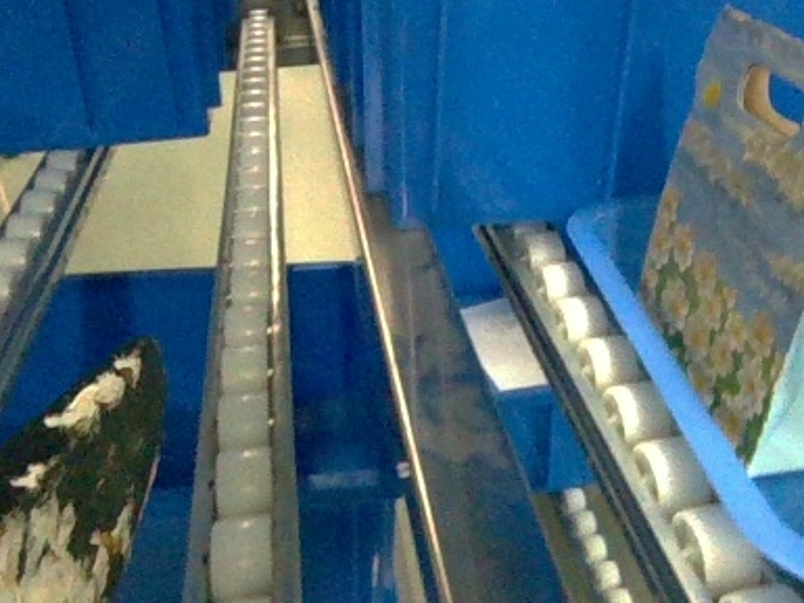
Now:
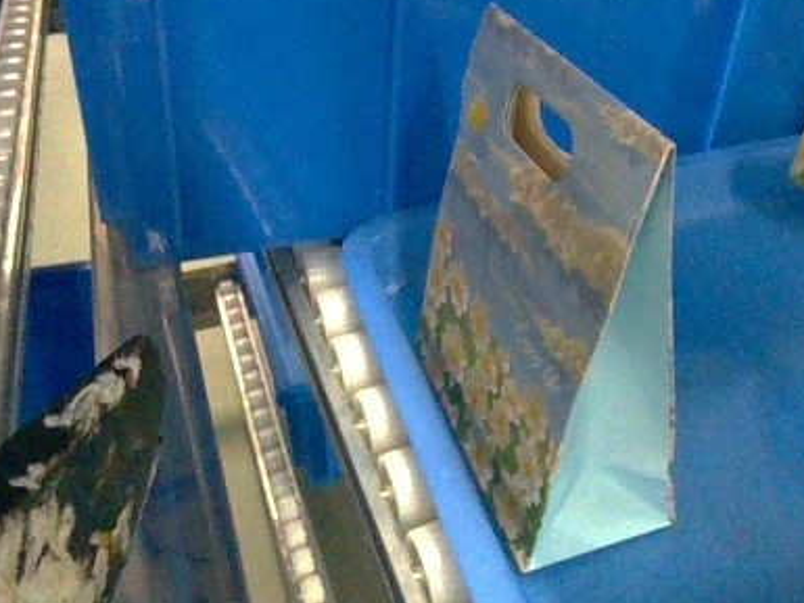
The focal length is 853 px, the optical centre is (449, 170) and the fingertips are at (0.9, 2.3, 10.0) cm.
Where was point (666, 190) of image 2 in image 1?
out of view
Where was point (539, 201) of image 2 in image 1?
[772, 156]
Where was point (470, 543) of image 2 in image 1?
[705, 442]
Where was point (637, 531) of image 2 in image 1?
out of view
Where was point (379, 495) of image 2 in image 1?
[605, 421]
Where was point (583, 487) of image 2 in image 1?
[798, 410]
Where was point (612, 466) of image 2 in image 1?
out of view
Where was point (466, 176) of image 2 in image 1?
[696, 149]
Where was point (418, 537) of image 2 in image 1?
[647, 448]
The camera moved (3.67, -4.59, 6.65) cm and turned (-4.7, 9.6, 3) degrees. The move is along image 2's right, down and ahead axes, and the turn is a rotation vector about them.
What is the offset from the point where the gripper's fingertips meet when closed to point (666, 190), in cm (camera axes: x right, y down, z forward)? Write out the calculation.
Match in image 1: out of view, so can't triangulate
Estimated depth ≈ 21.8 cm
Right of the camera = (x − centre x) × depth / focal length = (666 − 449) × 21.8 / 853 = 5.5 cm
Down from the camera = (y − centre y) × depth / focal length = (190 − 170) × 21.8 / 853 = 0.5 cm
From the fingertips = (right, down, depth) − fingertips = (5.5, 0.5, 21.8) − (0.9, 2.3, 10.0) = (4.6, -1.8, 11.8) cm
Between the fingers? no
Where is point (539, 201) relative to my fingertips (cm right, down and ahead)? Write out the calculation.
Match in image 1: (772, 156)
Lens distortion: small
Corrected for the turn = (772, 156) rotated by (4.7, -9.6, -3) degrees = (615, 75)
Disparity in y = 75 − 201 = -126 px
Pixels from centre = 75 − 170 = -95 px
Depth = (focal length × move down − pixels from centre × move ahead) / disparity = (853 × (-4.59) − (-95) × 6.65) / (-126) = (-3915.27 − (-631.75)) / (-126) = -3283.52 / (-126) = 26.1 cm
Right of the camera = (x − centre x) × depth / focal length = (539 − 449) × 26.1 / 853 = 2.8 cm
Down from the camera = (y − centre y) × depth / focal length = (201 − 170) × 26.1 / 853 = 0.9 cm
From the fingertips = (right, down, depth) − fingertips = (2.8, 0.9, 26.1) − (0.9, 2.3, 10.0) = (1.9, -1.4, 16.1) cm
Between the fingers? no
